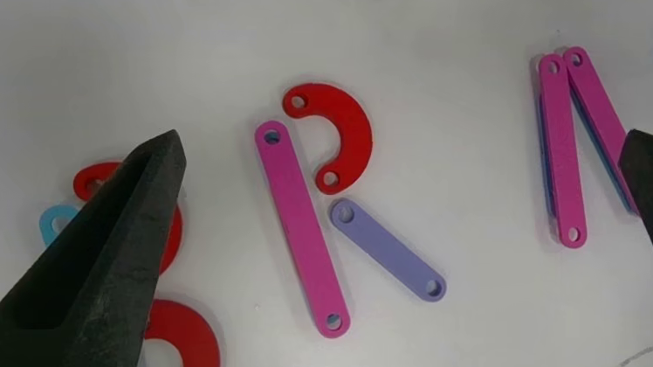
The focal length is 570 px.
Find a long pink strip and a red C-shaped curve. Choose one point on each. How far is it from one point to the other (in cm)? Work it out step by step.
Long pink strip: pixel (553, 65), depth: about 38.4 cm
Red C-shaped curve: pixel (316, 99), depth: about 34.4 cm
Offset in the image plane: about 16.1 cm
Depth offset = 38.4 - 34.4 = 4.0 cm
Total distance = sqrt(offset in the image plane^2 + depth offset^2) = sqrt(16.1^2 + 4.0^2) = 16.6 cm
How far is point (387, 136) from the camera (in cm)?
35.7
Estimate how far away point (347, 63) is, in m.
0.36
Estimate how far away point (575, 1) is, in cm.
40.2
